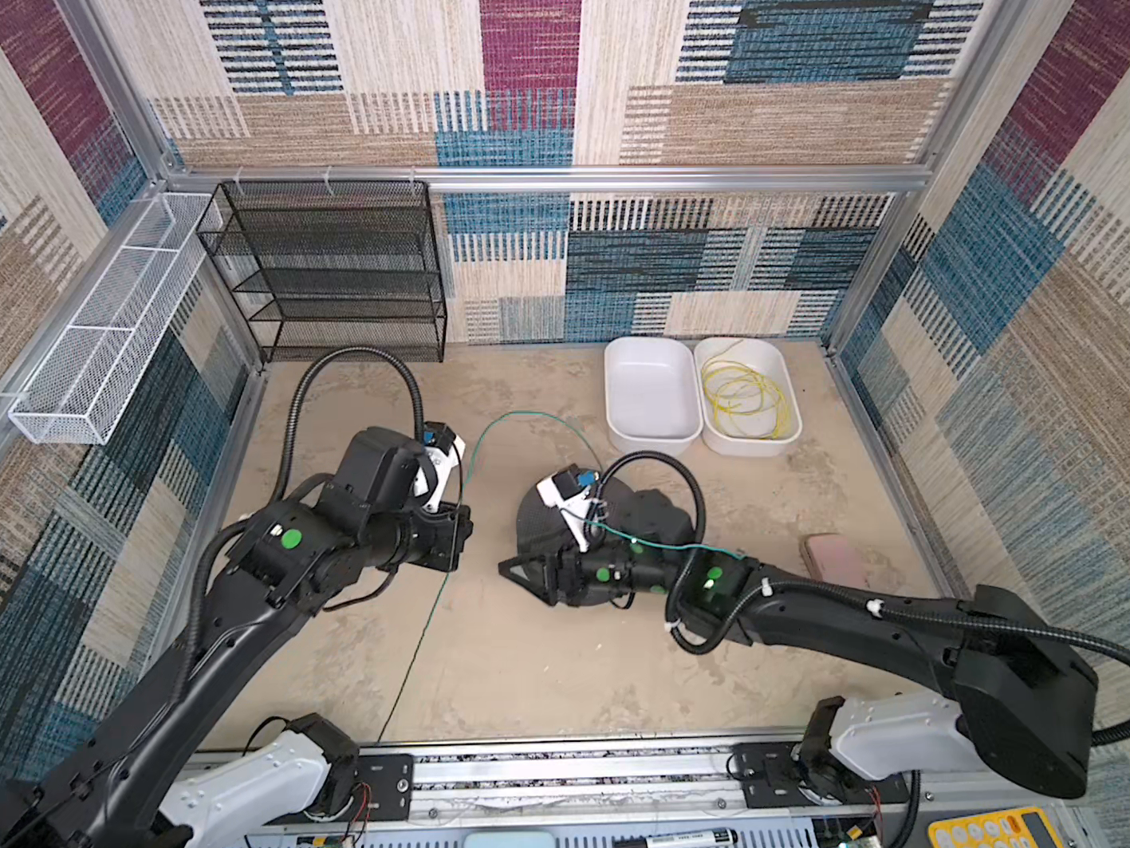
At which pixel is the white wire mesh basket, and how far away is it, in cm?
(66, 400), 70.3 cm
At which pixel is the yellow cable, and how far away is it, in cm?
(746, 403), 113.8 cm
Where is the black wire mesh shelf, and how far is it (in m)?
(316, 271), 1.127 m
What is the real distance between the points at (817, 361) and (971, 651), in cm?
87.8
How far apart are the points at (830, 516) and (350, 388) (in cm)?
88.7
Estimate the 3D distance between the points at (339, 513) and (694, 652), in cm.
36.2
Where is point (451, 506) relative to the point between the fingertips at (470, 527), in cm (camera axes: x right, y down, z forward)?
-1.1, -4.1, -9.3
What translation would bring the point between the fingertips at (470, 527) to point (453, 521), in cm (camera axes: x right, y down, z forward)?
-0.8, -2.7, -10.5
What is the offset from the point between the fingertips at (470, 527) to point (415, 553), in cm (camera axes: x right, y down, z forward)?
-4.3, 0.1, -11.9
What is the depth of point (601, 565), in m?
0.666
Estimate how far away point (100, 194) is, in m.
0.832
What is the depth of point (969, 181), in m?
0.908
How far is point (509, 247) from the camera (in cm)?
111.2
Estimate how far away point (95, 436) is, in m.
0.653
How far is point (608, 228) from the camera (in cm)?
108.4
